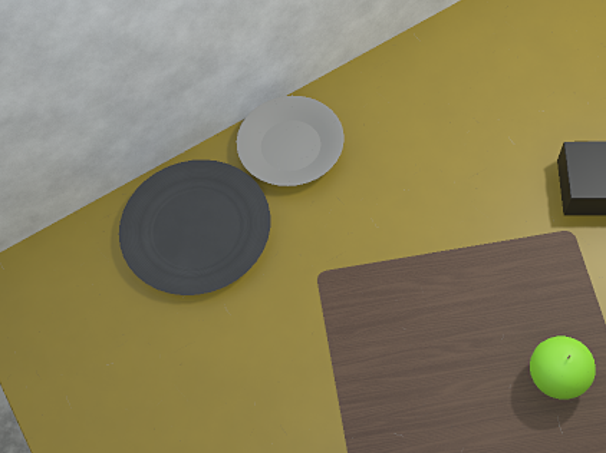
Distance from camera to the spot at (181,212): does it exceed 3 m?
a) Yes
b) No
b) No
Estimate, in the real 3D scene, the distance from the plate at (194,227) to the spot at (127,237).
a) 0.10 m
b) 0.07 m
a) 0.10 m
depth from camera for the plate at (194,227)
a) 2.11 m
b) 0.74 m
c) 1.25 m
c) 1.25 m
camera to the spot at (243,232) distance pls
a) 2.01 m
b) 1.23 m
b) 1.23 m
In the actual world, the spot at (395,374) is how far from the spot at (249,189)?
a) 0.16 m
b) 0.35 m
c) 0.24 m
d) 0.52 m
b) 0.35 m
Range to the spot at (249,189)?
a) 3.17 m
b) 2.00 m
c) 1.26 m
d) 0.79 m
c) 1.26 m
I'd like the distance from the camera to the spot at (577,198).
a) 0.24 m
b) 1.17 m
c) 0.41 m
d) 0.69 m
b) 1.17 m
